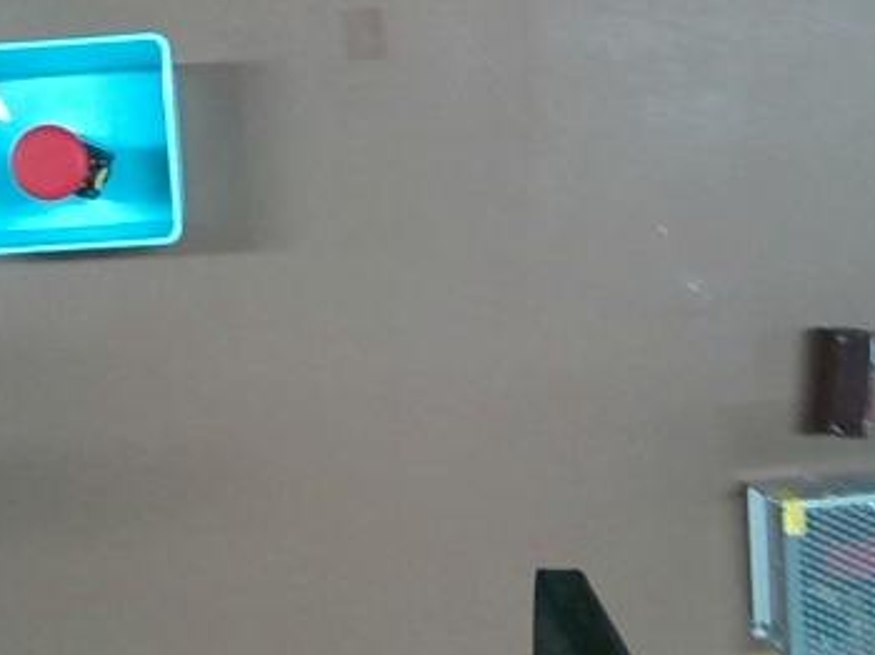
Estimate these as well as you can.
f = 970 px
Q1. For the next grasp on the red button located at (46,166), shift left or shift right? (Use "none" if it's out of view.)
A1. left

